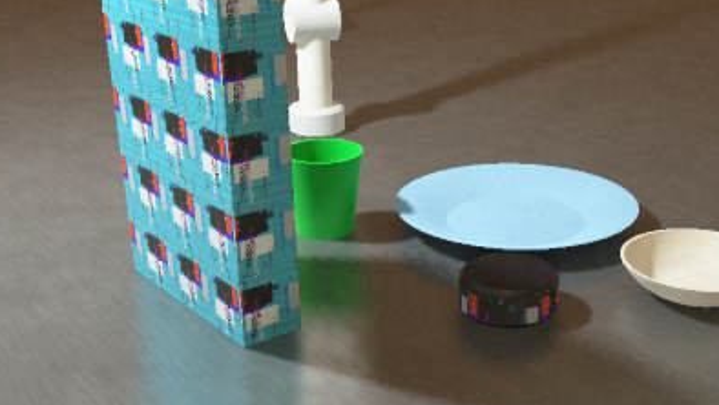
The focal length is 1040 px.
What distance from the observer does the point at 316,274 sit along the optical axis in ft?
3.16

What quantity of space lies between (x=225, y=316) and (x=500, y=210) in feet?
1.19

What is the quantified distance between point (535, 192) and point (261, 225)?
41.9cm

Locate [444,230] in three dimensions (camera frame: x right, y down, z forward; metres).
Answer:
(0.084, 0.028, 1.034)

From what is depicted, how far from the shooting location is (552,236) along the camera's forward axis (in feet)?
3.35

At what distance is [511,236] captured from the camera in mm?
1026

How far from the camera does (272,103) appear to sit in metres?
0.79

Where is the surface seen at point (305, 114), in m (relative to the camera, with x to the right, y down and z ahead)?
(-0.068, -0.113, 1.356)

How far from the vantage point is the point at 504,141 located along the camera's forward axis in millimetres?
1337

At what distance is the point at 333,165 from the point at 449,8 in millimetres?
1316

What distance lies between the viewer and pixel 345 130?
4.584 feet

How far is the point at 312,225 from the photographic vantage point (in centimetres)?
103.6

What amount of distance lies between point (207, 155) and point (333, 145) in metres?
0.28

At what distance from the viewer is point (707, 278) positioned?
36.14 inches

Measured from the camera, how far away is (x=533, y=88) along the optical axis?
159.0 centimetres

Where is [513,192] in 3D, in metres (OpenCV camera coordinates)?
(0.169, -0.011, 1.139)
